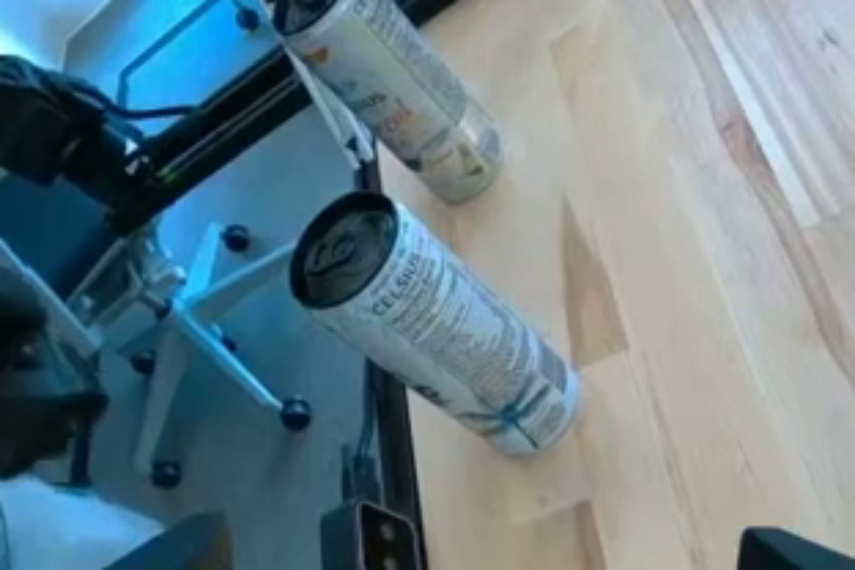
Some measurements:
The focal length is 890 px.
**Jaw opening for the white can at (385, 283)?**
about 5.3 cm

